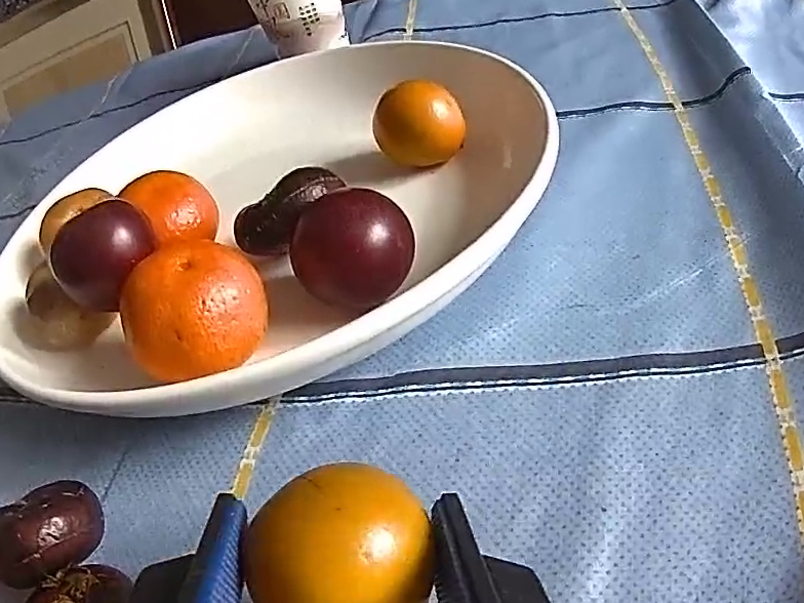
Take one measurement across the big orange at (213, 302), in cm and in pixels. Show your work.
Actual size ≈ 4.6 cm
Endpoints: (122, 326), (264, 289)
Size in the image = √((264 - 122)² + (326 - 289)²) = 147 px
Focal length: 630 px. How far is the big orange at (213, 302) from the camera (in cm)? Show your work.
Depth = focal length × actual size / size in the image = 630 × 4.6 / 147 = 19.7 cm
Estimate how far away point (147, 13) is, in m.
1.15
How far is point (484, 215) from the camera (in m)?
0.22
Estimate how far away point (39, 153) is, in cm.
50.5
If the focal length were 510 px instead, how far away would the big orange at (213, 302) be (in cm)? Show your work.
Depth = focal length × actual size / size in the image = 510 × 4.6 / 147 = 16.0 cm
